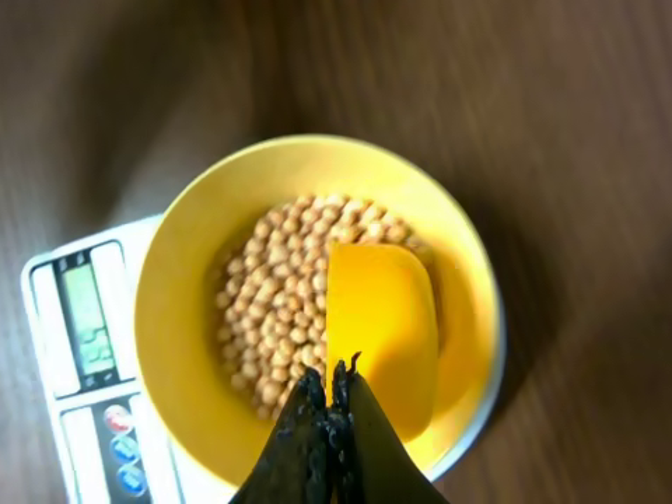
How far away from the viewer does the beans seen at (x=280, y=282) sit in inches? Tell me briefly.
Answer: Looks like 7.2 inches.
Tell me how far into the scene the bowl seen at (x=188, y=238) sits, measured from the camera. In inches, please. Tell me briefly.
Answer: Estimated at 6.6 inches.
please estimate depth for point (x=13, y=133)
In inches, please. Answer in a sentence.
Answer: It's about 9.6 inches away.
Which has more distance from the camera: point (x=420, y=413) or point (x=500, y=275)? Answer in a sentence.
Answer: Point (x=500, y=275) sits farther back.
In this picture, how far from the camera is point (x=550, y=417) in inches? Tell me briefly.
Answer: Around 8.7 inches.
